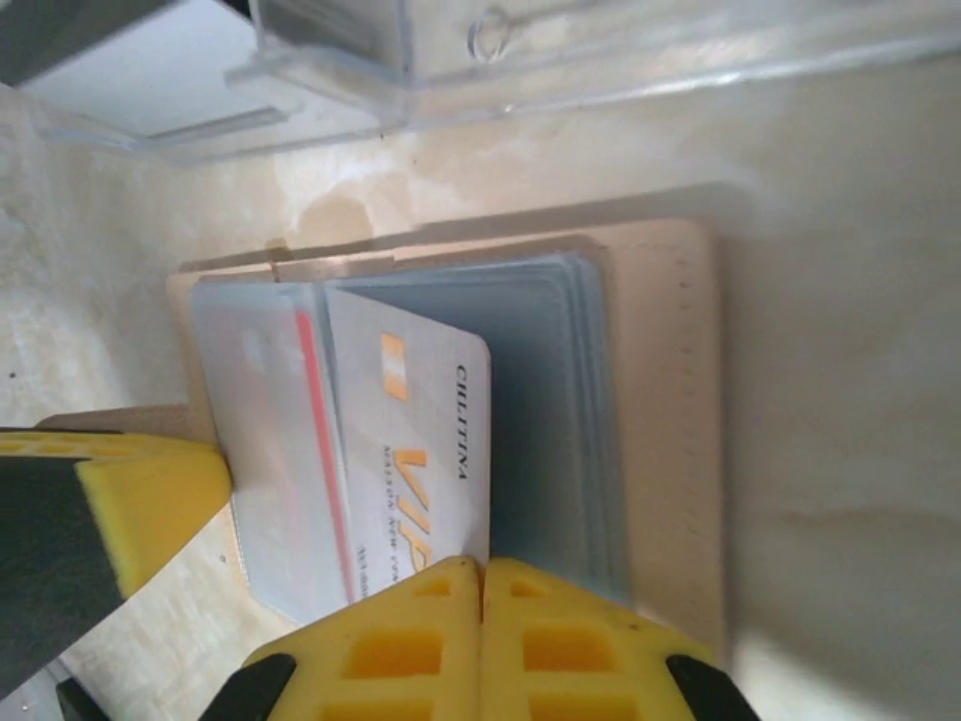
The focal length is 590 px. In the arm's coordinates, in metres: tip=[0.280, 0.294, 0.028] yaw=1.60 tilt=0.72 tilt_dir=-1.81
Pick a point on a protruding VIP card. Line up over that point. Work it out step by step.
Protruding VIP card: at (413, 451)
Spot straight below the gripper: (534, 552)
Gap right in the image ≈ -0.024 m
Gap up in the image ≈ 0.015 m
Image right, in the arm's axes = (cos(yaw), sin(yaw)) = (cos(1.60), sin(1.60)) = (-0.029, 1.000)
Image up, in the arm's axes = (-sin(yaw), cos(yaw)) = (-1.000, -0.029)
Move = gap right · image right + gap up · image up = -0.024 · (-0.029, 1.000) + 0.015 · (-1.000, -0.029) = (-0.014, -0.024) m
Target = tip + move = (0.280, 0.294) + (-0.014, -0.024) = (0.266, 0.270) m
Length of the move = √((-0.014)² + (-0.024)²) = 0.028 m
Lined up to begin with (within 0.02 m)? 0.028 ≥ 0.02, so no
